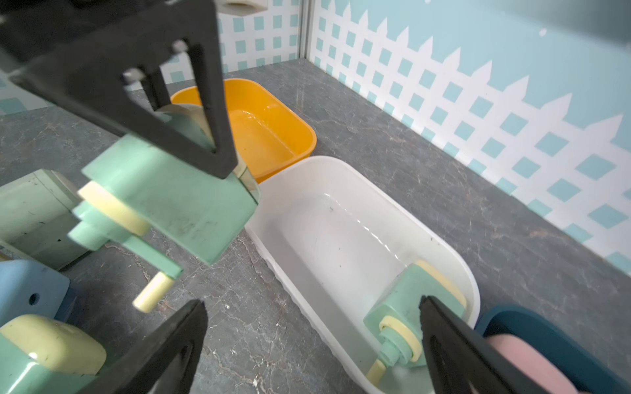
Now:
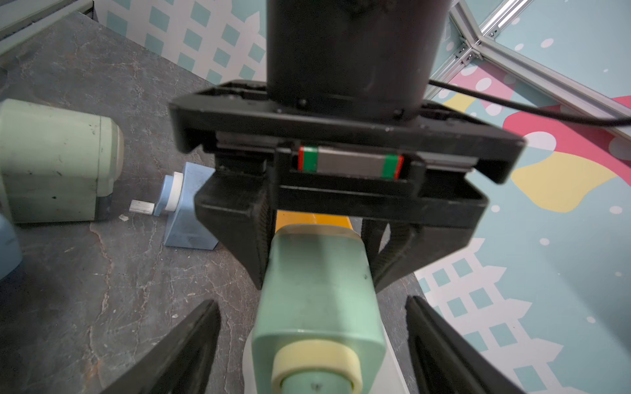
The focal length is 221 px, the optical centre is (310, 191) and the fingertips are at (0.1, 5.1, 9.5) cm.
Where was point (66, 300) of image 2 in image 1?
[122, 287]
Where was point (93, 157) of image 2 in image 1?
[50, 198]
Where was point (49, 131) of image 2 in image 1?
[7, 201]
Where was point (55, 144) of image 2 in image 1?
[18, 206]
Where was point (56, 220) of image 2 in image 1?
[79, 254]
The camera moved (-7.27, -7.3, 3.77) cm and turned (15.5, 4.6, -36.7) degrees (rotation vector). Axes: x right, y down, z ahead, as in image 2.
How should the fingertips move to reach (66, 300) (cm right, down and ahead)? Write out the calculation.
Same point in image 1: (122, 287)
Lens distortion: small
With the camera's turn undone = (122, 287) rotated by (-15.5, -4.6, 36.7) degrees = (27, 203)
Disparity in y = 203 - 300 = -97 px
Pixels from centre = 203 - 191 = 12 px
Depth = (focal length × move down - pixels from centre × move ahead) / disparity = (221 × (-7.3) - 12 × 3.77) / (-97) = (-1613.3 - 45.24) / (-97) = -1658.54 / (-97) = 17.1 cm
Right of the camera ≈ -19.0 cm
Down from the camera ≈ 8.0 cm
Offset = (right, down, depth) - fingertips = (-19.0, 8.0, 17.1) - (0.1, 5.1, 9.5) = (-19.1, 2.9, 7.6) cm
Between the fingers? no
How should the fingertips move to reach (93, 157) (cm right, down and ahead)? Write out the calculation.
Same point in image 1: (50, 198)
Lens distortion: small
With the camera's turn undone = (50, 198) rotated by (-15.5, -4.6, 36.7) degrees = (54, 86)
Disparity in y = 86 - 157 = -71 px
Pixels from centre = 86 - 191 = -105 px
Depth = (focal length × move down - pixels from centre × move ahead) / disparity = (221 × (-7.3) - (-105) × 3.77) / (-71) = (-1613.3 - (-395.85)) / (-71) = -1217.45 / (-71) = 17.1 cm
Right of the camera ≈ -16.9 cm
Down from the camera ≈ -2.4 cm
Offset = (right, down, depth) - fingertips = (-16.9, -2.4, 17.1) - (0.1, 5.1, 9.5) = (-17.0, -7.5, 7.6) cm
Between the fingers? no
